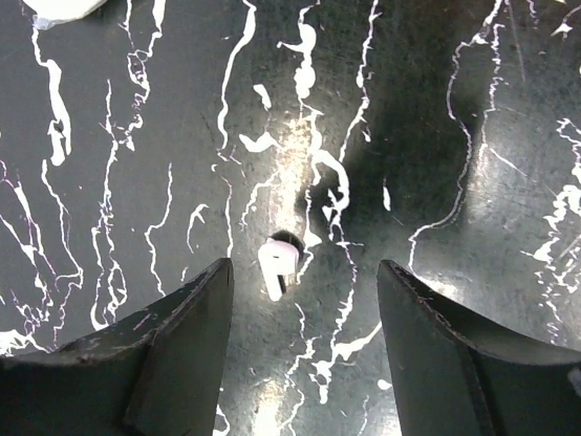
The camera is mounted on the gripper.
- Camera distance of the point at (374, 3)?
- 0.155 metres
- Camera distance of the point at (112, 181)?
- 0.213 metres
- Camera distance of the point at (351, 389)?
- 0.208 metres
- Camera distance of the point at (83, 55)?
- 0.197 metres
